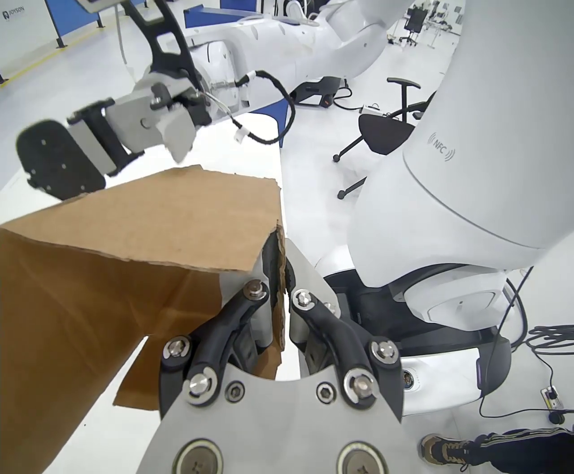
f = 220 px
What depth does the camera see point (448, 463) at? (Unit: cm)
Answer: Point (448, 463) sits about 61.8 cm away.
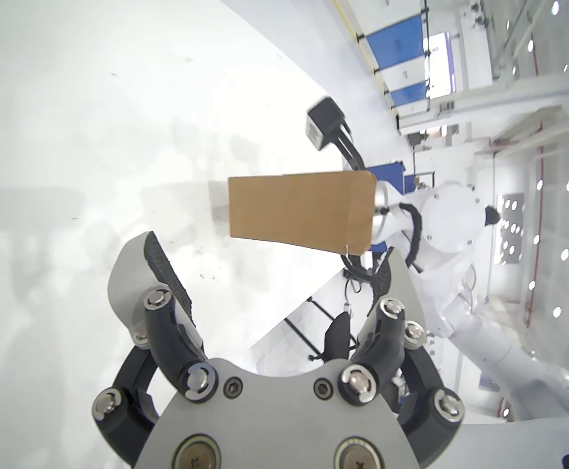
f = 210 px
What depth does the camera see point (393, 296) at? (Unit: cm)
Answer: Point (393, 296) sits about 9.2 cm away.
